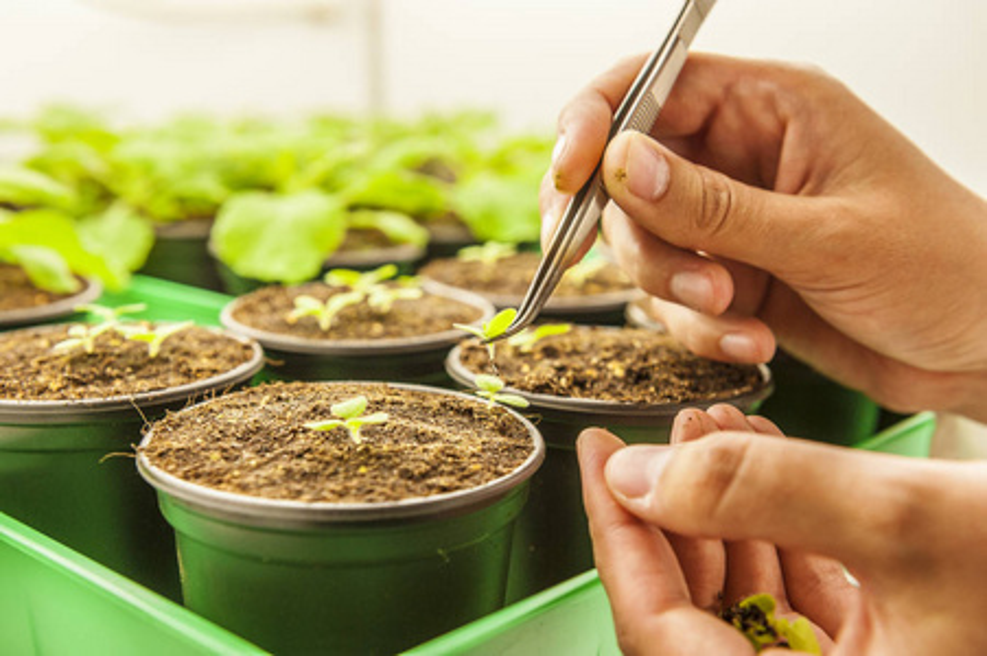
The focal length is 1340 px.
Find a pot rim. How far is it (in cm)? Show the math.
Pixel: (327, 508)
Edge pixels: (147, 482), (537, 469)
Size in the image = √((537 - 147)² + (482 - 469)²) = 390 px
True size ≈ 9.7 cm
Depth = focal length · true size / size in the image = 1340 · 9.7 / 390 = 33.3 cm
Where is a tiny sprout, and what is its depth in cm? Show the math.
Pixel: (95, 331)
Edge pixels: (55, 350), (145, 305)
Size in the image = √((145 - 55)² + (350 - 305)²) = 101 px
True size ≈ 3.4 cm
Depth = focal length · true size / size in the image = 1340 · 3.4 / 101 = 45.1 cm
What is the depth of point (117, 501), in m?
0.413
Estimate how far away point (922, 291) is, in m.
0.440
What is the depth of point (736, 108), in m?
0.462
